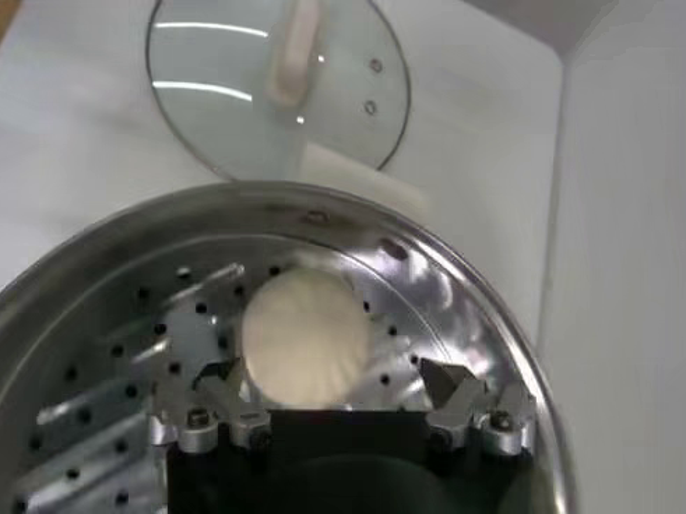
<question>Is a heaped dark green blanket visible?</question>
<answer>No.</answer>
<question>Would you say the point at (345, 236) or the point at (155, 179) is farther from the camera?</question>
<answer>point at (155, 179)</answer>
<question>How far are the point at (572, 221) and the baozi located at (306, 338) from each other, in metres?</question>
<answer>0.411</answer>
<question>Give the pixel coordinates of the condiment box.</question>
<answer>No condiment box in this image.</answer>
